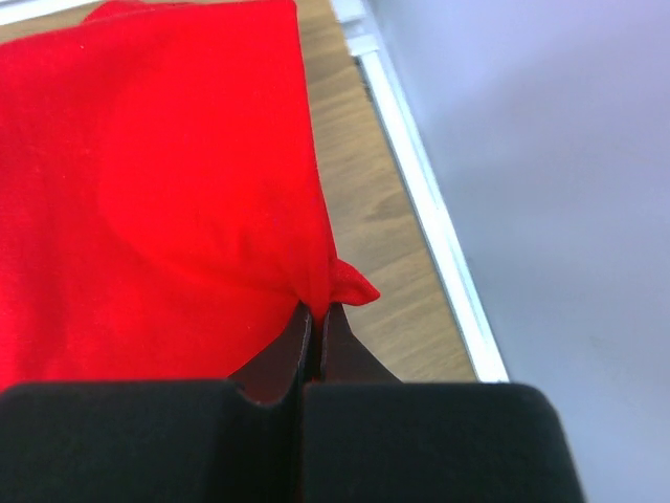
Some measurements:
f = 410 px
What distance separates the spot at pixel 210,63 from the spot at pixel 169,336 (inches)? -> ~4 inches
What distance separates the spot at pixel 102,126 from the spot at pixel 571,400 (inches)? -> ~9 inches
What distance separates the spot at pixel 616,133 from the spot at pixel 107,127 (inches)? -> ~7 inches
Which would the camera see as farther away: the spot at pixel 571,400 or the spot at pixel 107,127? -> The spot at pixel 571,400
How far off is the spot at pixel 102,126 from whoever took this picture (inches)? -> ~6 inches
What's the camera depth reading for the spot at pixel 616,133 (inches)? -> ~5 inches
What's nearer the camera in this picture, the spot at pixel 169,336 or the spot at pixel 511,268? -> The spot at pixel 169,336
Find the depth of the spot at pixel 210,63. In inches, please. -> ~6 inches
